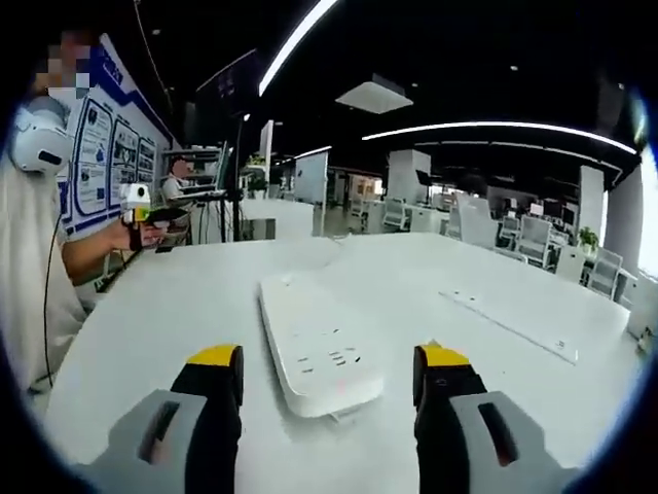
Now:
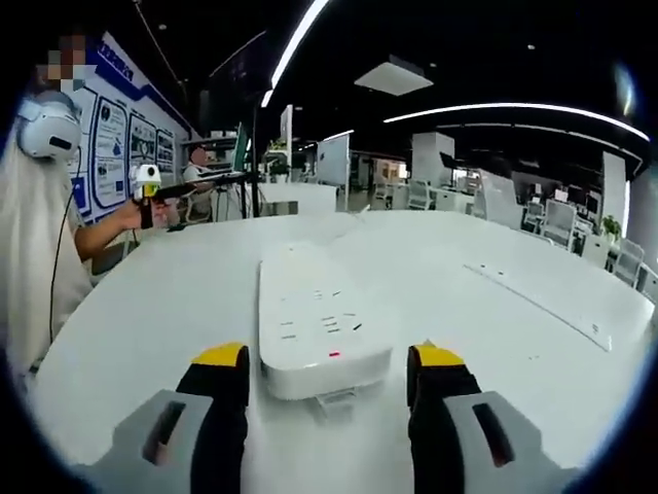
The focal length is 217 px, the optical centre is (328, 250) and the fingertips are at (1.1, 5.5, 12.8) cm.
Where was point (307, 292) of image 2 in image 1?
[313, 328]
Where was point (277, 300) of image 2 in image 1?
[290, 335]
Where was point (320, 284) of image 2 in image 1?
[321, 321]
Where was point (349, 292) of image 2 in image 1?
[346, 326]
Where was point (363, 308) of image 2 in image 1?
[360, 342]
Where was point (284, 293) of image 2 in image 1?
[294, 329]
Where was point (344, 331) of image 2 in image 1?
[349, 363]
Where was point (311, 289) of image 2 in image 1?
[315, 325]
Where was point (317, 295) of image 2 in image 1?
[322, 334]
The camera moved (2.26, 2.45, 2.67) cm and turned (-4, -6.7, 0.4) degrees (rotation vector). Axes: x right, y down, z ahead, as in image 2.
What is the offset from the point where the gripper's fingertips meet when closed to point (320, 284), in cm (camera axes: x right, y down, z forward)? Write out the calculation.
In image 1: (321, 321)
Lens distortion: small
With the camera's turn undone = (321, 321) rotated by (4, 6.7, -0.4) degrees = (347, 305)
Parallax in x = 347 - 320 = 27 px
Pixels from centre = 347 - 328 = 19 px
Depth = (focal length * move right - pixels from centre * move ahead) / parallax = (217 * 2.26 - 19 * 2.67) / 27 = (490.42 - 50.73) / 27 = 439.69 / 27 = 16.3 cm
Right of the camera = (x - centre x) * depth / focal length = (320 - 328) * 16.3 / 217 = -0.6 cm
Down from the camera = (y - centre y) * depth / focal length = (284 - 250) * 16.3 / 217 = 2.6 cm
From the fingertips = (right, down, depth) - fingertips = (-0.6, 2.6, 16.3) - (1.1, 5.5, 12.8) = (-1.7, -2.9, 3.5) cm
Between the fingers? no
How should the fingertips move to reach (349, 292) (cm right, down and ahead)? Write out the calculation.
In image 1: (346, 326)
Lens distortion: small
With the camera's turn undone = (346, 326) rotated by (4, 6.7, -0.4) degrees = (372, 310)
Parallax in x = 372 - 349 = 23 px
Pixels from centre = 372 - 328 = 44 px
Depth = (focal length * move right - pixels from centre * move ahead) / parallax = (217 * 2.26 - 44 * 2.67) / 23 = (490.42 - 117.48) / 23 = 372.94 / 23 = 16.2 cm
Right of the camera = (x - centre x) * depth / focal length = (349 - 328) * 16.2 / 217 = 1.6 cm
Down from the camera = (y - centre y) * depth / focal length = (292 - 250) * 16.2 / 217 = 3.1 cm
From the fingertips = (right, down, depth) - fingertips = (1.6, 3.1, 16.2) - (1.1, 5.5, 12.8) = (0.5, -2.4, 3.4) cm
Between the fingers? no
